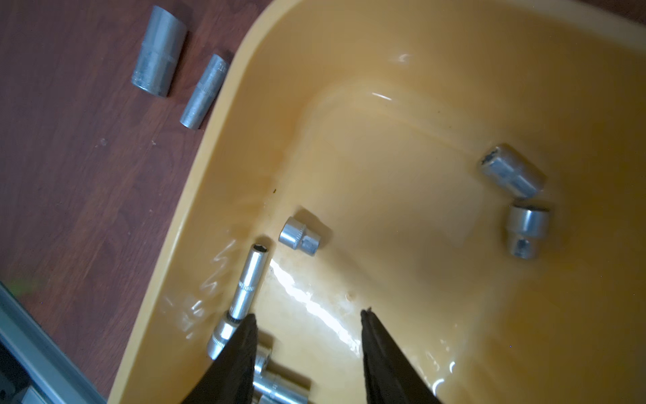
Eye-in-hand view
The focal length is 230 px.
the short socket at pixel <297, 236> distance from fingertips - 0.046 m.
